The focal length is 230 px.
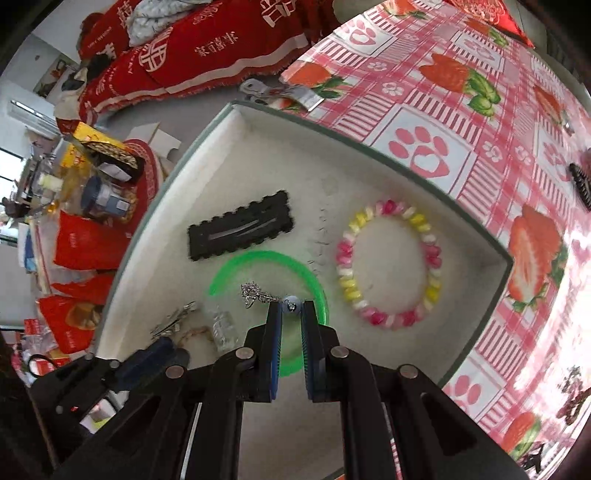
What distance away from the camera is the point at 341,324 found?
0.12 metres

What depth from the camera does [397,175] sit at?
0.347 feet

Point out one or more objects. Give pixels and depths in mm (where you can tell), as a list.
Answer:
- dark clip (582, 185)
- green bangle (266, 257)
- pink strawberry-print cloth (443, 110): 126 mm
- shallow white tray (476, 236): 89 mm
- silver pearl earring (258, 295): 139 mm
- pink-yellow bead bracelet (391, 263)

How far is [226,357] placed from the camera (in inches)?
3.03

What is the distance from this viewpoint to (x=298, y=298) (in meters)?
0.13

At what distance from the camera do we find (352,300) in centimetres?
12.2

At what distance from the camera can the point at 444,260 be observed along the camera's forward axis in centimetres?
11.1

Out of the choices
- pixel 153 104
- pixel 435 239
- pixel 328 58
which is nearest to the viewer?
pixel 435 239

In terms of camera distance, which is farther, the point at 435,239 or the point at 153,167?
the point at 153,167

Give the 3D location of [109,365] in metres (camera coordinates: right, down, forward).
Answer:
(-0.122, 0.077, 0.104)

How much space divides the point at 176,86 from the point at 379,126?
1.25 m

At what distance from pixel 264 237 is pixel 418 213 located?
94mm

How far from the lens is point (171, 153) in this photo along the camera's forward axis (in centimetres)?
95.6

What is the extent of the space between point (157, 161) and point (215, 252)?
54.0 centimetres

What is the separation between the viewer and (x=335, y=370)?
7.4cm

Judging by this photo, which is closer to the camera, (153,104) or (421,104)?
(421,104)

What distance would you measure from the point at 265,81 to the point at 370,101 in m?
0.95

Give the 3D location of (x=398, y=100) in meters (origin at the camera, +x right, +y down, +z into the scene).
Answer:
(0.089, -0.123, 0.139)
